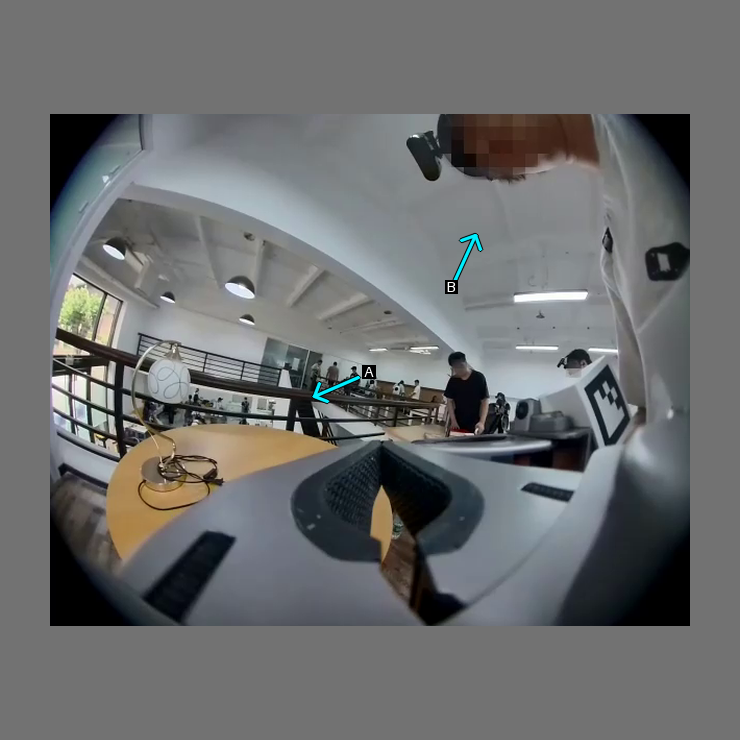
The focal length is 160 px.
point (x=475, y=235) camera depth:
1.59 metres
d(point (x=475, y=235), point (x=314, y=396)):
2.98 metres
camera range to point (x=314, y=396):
1.24 metres
